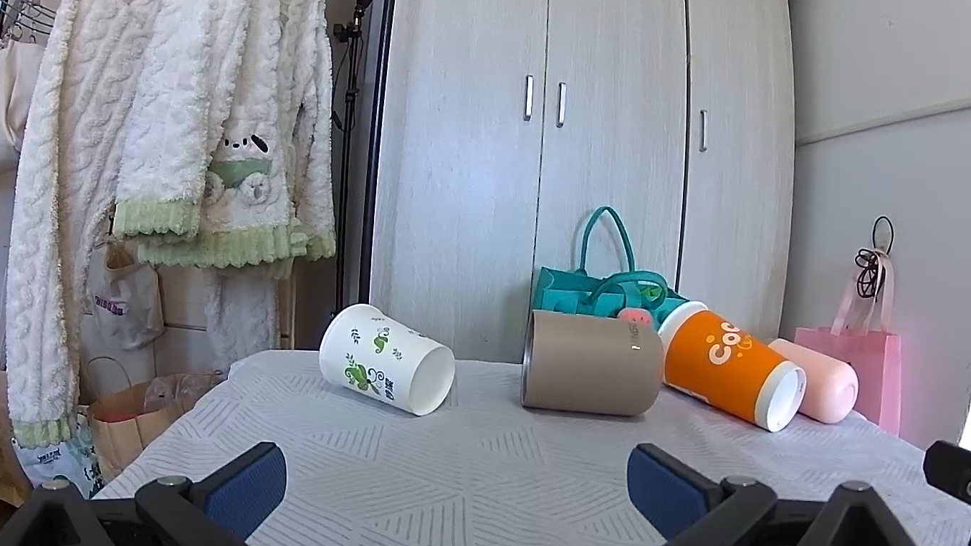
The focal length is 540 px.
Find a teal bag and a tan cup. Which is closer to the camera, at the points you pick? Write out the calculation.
Teal bag: pixel (565, 292), depth ≈ 94.3 cm
Tan cup: pixel (581, 363), depth ≈ 38.3 cm
Depths: 38.3 < 94.3
Closer: tan cup
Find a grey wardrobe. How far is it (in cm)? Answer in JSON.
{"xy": [585, 49], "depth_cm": 105.4}
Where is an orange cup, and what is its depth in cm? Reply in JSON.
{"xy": [716, 363], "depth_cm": 42.4}
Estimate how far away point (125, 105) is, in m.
0.741
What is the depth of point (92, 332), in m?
1.186
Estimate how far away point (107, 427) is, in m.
0.827
